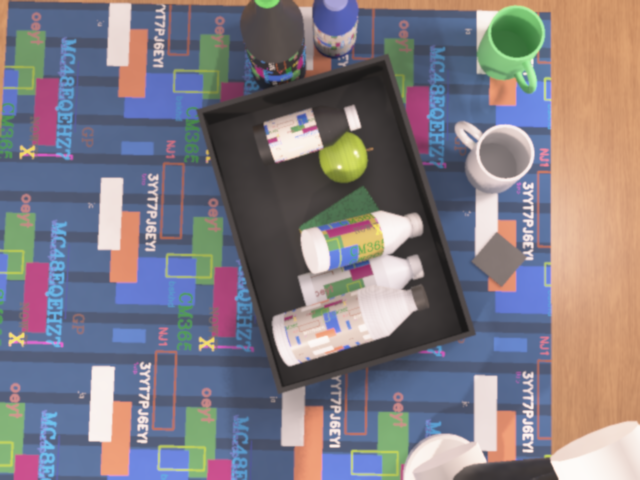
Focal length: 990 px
Input: Find the depth of the spot at [344, 458].
a) 2.3ft
b) 8.1ft
c) 4.3ft
Output: c
Input: How far is the mug at [513, 41] from me, looking through this camera?
a) 4.5ft
b) 3.0ft
c) 2.0ft
d) 1.3ft
Output: a
Input: The bottle at [303, 132] is how far from the mug at [513, 41]?
a) 0.6ft
b) 1.1ft
c) 0.3ft
Output: b
Input: Say the depth of the bottle at [303, 132].
a) 4.1ft
b) 1.1ft
c) 2.1ft
Output: a
Input: distance from camera to the spot at [559, 171]?
a) 7.0ft
b) 33.0ft
c) 15.2ft
Output: a
Input: Which of the spot at [127, 421] or the spot at [623, 417] is the shorter distance from the camera?
a) the spot at [127, 421]
b) the spot at [623, 417]
Output: a
